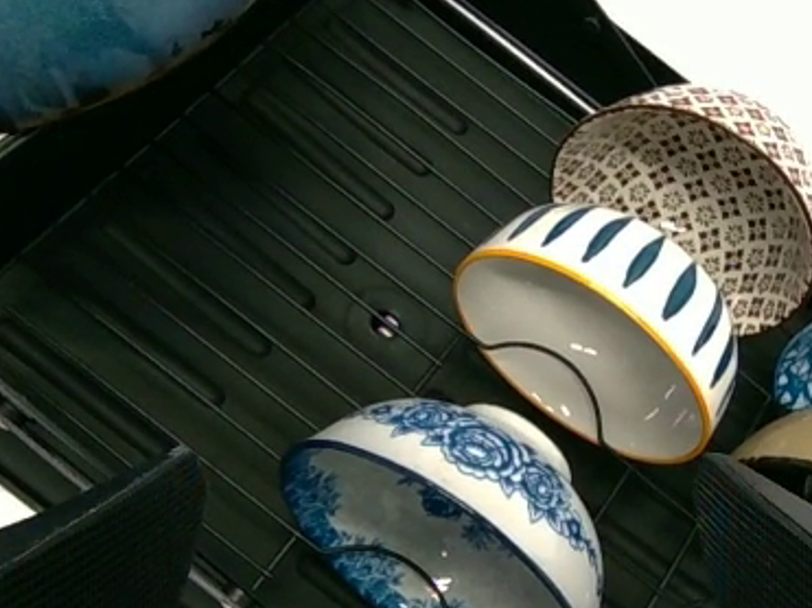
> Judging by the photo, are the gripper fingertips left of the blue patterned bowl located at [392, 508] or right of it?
right
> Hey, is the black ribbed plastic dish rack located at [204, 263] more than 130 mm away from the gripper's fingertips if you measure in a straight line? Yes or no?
yes
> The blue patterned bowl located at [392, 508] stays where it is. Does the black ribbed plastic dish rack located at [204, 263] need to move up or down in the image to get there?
down
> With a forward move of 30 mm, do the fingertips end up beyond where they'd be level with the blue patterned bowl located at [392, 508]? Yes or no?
no
